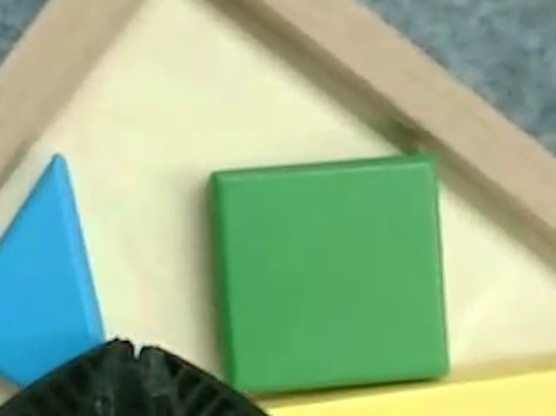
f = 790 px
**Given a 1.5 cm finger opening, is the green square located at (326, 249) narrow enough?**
no

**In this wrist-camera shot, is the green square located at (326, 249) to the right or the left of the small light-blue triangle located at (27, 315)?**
right

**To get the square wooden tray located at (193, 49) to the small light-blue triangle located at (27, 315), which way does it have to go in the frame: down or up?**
down

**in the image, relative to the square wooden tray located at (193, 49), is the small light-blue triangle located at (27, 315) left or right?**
left

